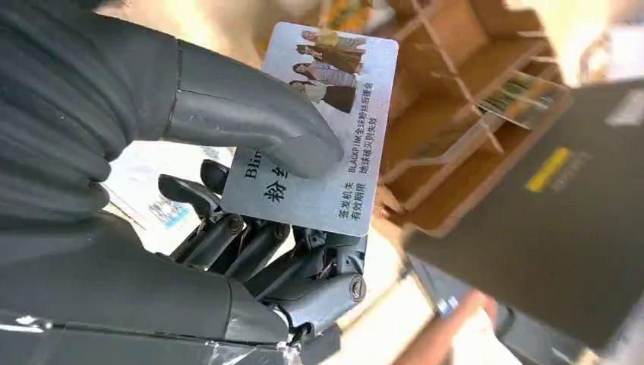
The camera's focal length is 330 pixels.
(1) Need depth of the point at [481, 125] from the camera. In cm, please.
Solution: 29.6 centimetres.
